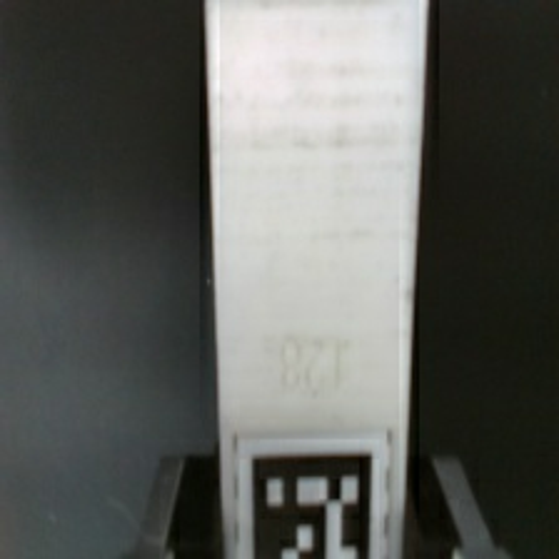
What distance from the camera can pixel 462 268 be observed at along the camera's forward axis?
0.387 feet

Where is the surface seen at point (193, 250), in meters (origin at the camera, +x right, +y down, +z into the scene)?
(-0.024, -0.004, 0.103)

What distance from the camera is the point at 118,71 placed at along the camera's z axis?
91 millimetres

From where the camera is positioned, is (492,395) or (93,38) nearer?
(93,38)

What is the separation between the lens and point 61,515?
0.11 meters

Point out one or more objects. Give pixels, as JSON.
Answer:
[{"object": "white leg", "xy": [310, 250]}]

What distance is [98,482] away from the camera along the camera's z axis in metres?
0.11

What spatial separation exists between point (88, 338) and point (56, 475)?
1.05 inches

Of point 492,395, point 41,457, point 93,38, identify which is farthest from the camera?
point 492,395

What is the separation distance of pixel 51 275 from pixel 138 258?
2.1 centimetres

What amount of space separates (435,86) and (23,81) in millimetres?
100

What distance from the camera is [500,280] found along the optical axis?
4.76 inches

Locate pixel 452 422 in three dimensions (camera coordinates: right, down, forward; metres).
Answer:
(0.056, 0.027, 0.130)

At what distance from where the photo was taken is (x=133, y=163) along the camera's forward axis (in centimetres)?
9.6

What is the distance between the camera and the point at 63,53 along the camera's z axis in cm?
8.9

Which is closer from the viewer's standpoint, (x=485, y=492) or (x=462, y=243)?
(x=462, y=243)

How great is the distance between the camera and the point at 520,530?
146mm

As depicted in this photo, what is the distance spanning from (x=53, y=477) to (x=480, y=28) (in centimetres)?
13.5
